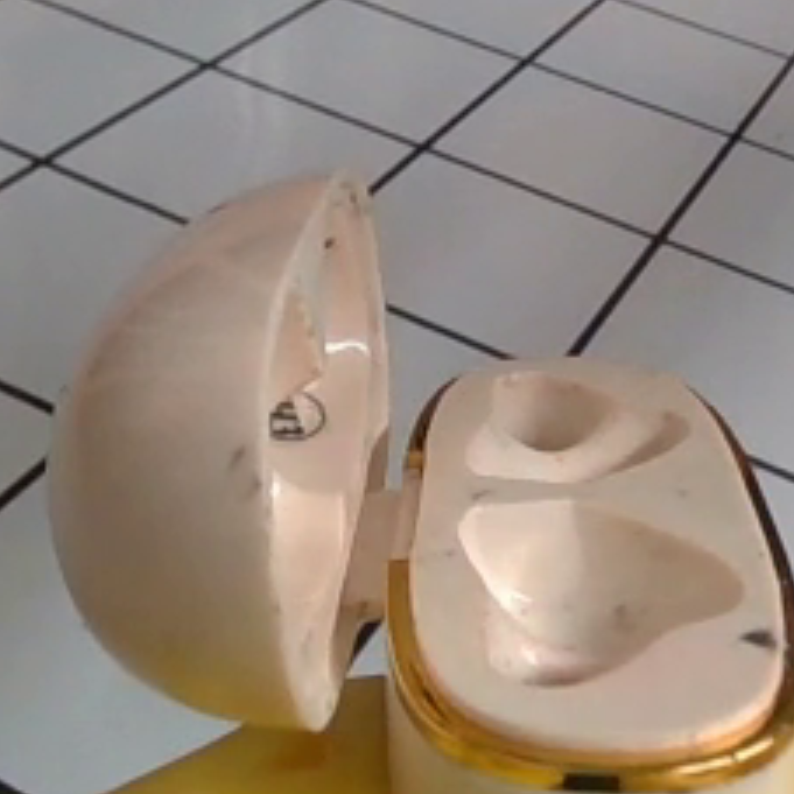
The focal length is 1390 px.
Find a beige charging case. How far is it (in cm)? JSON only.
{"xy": [568, 564], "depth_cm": 7.9}
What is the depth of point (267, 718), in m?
0.068
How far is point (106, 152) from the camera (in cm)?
49.9
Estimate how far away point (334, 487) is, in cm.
8.5
